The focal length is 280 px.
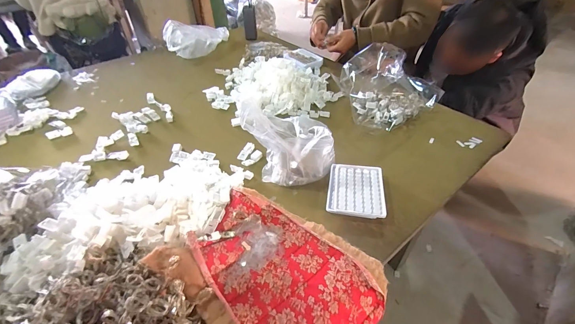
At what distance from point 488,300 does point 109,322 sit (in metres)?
1.297

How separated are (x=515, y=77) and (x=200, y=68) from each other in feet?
3.709

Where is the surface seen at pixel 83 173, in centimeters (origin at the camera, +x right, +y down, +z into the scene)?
(-45.1, 2.6, 61.2)

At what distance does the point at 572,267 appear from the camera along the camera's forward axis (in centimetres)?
109.0

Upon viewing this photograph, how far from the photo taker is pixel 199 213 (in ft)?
1.618

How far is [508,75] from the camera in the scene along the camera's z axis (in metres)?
0.975

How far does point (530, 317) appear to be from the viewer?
3.390 ft

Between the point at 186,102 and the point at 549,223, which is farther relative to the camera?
the point at 549,223

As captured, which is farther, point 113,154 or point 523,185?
point 523,185

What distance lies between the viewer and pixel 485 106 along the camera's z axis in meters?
0.999

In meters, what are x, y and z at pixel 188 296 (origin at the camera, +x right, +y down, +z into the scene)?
(-0.146, 0.198, 0.409)

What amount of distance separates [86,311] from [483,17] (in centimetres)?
120.3

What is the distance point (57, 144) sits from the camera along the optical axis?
0.721 meters

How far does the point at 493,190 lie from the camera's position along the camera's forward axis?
145.0 centimetres

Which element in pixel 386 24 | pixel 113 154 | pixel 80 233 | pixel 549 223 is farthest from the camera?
pixel 549 223

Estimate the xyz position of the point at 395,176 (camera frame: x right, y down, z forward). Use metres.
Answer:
(0.234, 0.030, 0.598)

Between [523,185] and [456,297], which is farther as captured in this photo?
[523,185]

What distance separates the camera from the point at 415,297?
1115 millimetres

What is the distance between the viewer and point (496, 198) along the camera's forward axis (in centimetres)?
142.5

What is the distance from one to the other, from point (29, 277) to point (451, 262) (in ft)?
4.475

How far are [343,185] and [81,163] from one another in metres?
0.603

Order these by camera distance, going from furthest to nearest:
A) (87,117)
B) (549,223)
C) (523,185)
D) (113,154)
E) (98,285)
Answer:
(523,185) → (549,223) → (87,117) → (113,154) → (98,285)

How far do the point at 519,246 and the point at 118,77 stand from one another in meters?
1.828
